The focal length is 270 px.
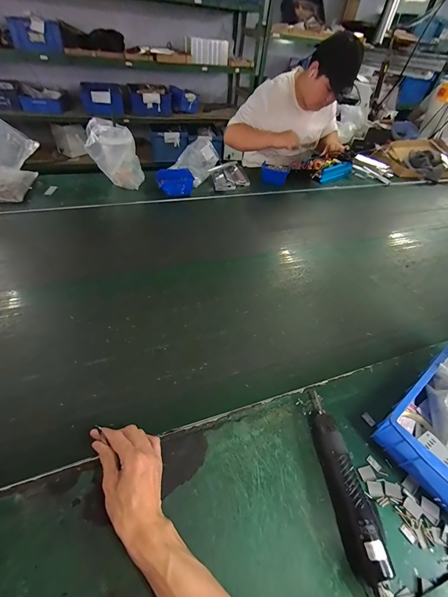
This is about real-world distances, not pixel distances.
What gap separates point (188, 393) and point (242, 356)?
0.132m

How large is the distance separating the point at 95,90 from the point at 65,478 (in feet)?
8.862

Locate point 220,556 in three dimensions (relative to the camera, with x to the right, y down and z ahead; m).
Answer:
(-0.005, 0.332, 0.341)

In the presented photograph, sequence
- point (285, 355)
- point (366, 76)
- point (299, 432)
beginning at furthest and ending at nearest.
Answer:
point (366, 76)
point (285, 355)
point (299, 432)

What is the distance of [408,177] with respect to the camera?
4.405 feet

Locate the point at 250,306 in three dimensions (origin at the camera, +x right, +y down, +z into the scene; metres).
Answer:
(0.065, 0.021, 0.667)

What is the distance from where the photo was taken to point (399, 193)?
4.166 feet

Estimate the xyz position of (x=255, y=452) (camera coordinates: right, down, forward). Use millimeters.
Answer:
(50, 246, 423)

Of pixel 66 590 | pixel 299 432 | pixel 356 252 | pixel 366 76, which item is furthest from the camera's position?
pixel 366 76

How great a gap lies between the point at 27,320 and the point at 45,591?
1.509 feet

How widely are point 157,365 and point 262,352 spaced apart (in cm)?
21.9

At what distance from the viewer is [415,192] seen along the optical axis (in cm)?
128.6

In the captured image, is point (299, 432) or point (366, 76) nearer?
point (299, 432)

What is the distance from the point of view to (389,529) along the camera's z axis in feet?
1.237

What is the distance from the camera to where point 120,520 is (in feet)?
1.018

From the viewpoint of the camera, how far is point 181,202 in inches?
36.43

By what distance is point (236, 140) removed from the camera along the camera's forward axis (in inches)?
50.55

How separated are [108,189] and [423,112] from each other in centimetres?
227.9

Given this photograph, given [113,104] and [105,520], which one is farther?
[113,104]

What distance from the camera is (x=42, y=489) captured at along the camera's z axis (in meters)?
0.356

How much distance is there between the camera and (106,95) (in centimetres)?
214.4

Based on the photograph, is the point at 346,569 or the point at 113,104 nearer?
the point at 346,569

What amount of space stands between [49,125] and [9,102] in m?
0.268
